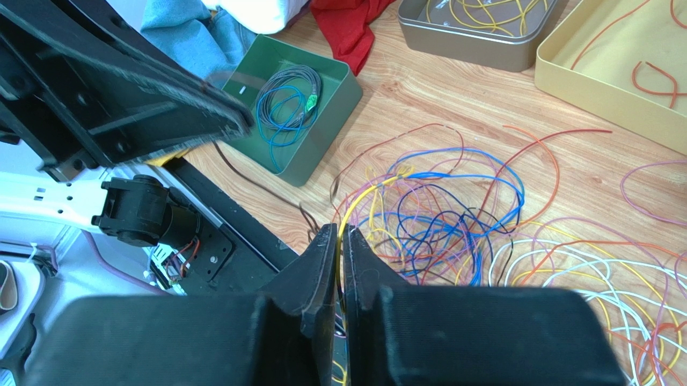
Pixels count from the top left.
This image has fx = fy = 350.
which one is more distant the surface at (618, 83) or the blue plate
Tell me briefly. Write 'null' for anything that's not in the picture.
null
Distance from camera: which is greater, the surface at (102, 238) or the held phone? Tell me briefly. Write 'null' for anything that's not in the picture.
null
Do you think the surface at (51, 240) or the surface at (612, 282) is closer to the camera? Answer in a sentence.
Out of the surface at (51, 240) and the surface at (612, 282), closest to the camera is the surface at (612, 282).
